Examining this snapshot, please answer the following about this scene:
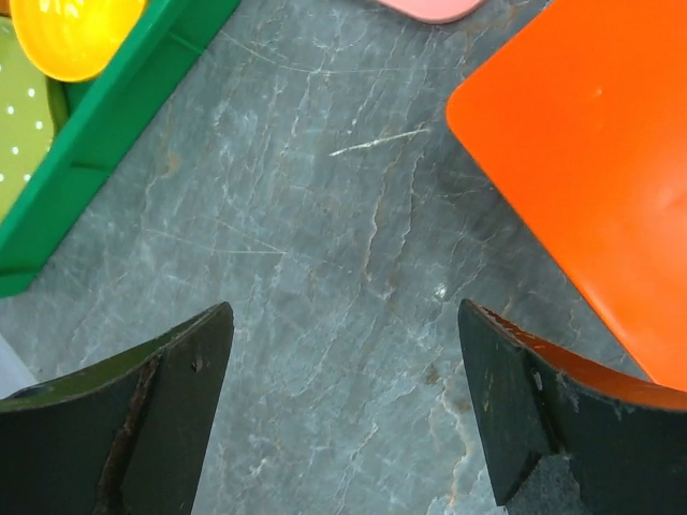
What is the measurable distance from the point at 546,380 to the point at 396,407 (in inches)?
8.31

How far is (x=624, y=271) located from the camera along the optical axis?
0.173 meters

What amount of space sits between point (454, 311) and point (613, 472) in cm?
20.2

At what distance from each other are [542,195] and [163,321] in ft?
0.971

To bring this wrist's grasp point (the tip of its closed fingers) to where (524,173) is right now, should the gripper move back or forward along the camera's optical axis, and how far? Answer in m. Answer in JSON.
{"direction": "forward", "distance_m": 0.036}

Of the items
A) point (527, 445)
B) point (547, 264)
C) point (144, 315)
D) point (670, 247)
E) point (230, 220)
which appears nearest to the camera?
point (527, 445)

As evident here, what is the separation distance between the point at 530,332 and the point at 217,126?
0.259 meters

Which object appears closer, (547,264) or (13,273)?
(547,264)

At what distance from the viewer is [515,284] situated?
9.89 inches

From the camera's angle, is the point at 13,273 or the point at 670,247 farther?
the point at 13,273

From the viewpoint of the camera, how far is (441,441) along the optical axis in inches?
10.73

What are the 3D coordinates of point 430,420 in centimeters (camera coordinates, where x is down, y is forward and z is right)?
(10.5, 27.4, 5.3)

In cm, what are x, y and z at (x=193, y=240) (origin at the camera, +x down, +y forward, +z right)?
(-1.5, 32.7, -12.2)

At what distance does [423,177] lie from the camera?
0.868 feet

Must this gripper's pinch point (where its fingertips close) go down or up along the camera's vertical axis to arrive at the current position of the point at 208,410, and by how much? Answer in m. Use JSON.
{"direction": "down", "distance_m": 0.026}

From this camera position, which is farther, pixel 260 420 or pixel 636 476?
pixel 260 420

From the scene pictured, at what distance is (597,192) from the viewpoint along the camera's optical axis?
17.5 cm

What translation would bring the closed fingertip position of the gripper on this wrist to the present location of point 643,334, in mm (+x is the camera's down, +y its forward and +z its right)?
(12, 21, 122)

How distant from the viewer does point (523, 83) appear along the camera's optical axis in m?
0.183

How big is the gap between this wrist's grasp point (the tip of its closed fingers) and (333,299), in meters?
0.142

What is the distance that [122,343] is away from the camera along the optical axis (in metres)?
0.359

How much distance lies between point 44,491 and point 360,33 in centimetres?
28.2

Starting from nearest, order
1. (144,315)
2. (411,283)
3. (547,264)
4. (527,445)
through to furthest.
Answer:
(527,445) → (547,264) → (411,283) → (144,315)

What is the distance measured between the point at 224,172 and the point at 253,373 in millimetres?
153

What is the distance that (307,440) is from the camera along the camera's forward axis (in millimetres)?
306

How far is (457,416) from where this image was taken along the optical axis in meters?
0.268

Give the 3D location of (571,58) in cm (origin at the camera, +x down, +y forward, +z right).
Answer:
(-8.5, 17.6, 9.4)
